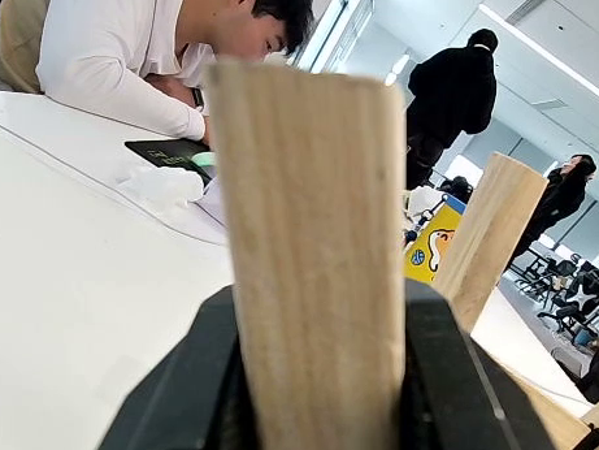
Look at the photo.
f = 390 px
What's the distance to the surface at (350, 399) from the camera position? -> Approx. 5.9 centimetres.
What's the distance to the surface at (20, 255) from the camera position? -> Approx. 31.3 centimetres.
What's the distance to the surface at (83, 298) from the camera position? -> Approx. 30.8 centimetres.
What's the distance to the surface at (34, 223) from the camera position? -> Approx. 35.6 centimetres.
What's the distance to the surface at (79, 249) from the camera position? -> Approx. 35.8 centimetres.
